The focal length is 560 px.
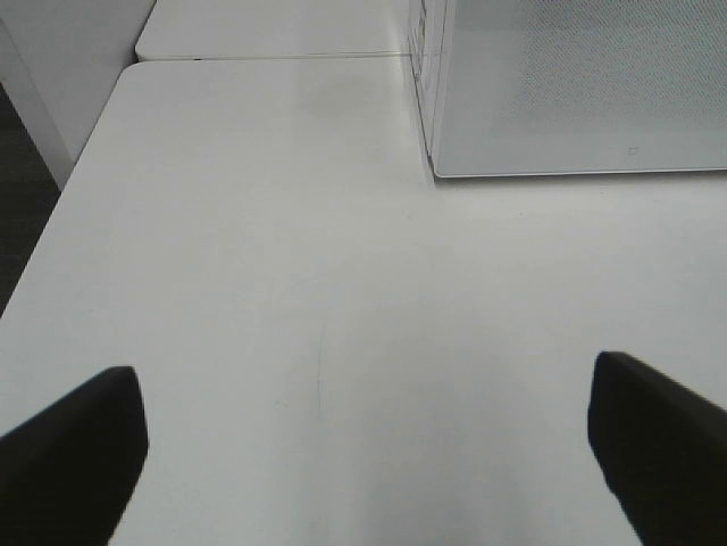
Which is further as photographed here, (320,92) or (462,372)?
(320,92)

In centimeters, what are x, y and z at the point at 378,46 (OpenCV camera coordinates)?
(2.2, -25.7, 71.6)

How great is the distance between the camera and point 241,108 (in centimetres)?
62.6

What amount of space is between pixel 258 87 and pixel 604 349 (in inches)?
18.34

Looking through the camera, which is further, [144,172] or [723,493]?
[144,172]

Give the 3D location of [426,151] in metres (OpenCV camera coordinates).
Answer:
(0.066, -0.098, 0.569)

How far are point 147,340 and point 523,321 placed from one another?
0.282 m

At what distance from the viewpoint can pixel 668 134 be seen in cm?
49.9

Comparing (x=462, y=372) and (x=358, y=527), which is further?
(x=462, y=372)

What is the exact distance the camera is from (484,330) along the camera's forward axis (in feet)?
1.384

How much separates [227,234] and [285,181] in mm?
84

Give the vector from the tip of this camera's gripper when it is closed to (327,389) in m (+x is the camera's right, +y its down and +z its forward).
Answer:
(-0.023, 0.066, 0.268)

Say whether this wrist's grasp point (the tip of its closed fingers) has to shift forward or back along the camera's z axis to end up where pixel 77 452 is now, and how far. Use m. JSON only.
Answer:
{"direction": "back", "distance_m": 0.026}

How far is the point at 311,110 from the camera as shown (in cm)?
62.2

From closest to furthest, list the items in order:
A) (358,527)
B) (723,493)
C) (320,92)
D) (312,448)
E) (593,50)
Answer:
(723,493) → (358,527) → (312,448) → (593,50) → (320,92)

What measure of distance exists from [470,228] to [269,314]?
0.192m

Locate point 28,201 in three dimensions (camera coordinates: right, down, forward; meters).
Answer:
(-0.973, -0.136, 1.658)

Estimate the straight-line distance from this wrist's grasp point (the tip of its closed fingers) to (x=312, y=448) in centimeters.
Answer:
26.0

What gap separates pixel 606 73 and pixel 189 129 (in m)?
0.407

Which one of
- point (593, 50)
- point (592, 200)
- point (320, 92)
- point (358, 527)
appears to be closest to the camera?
point (358, 527)

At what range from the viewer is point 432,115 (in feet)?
1.637

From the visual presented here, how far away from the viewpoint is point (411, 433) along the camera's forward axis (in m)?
0.366

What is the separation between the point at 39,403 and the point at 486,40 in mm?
407

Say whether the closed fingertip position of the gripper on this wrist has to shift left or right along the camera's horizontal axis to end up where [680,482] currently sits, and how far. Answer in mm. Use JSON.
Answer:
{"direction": "right", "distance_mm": 51}

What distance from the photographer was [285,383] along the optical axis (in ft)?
1.287

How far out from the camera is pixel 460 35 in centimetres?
41.9

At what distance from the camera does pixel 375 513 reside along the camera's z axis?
333 mm
